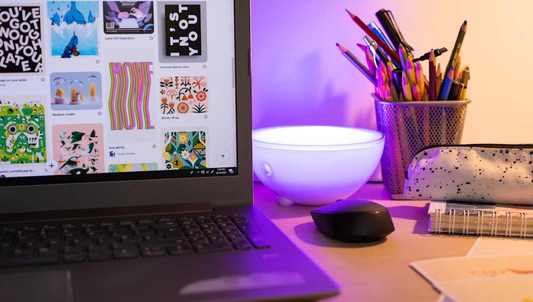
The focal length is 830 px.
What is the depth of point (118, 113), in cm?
78.7
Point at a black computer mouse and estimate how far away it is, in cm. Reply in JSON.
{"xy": [353, 221], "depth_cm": 74.4}
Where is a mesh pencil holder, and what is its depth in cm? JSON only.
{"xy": [414, 133], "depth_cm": 88.5}
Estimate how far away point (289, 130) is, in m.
0.942
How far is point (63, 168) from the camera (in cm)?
78.3
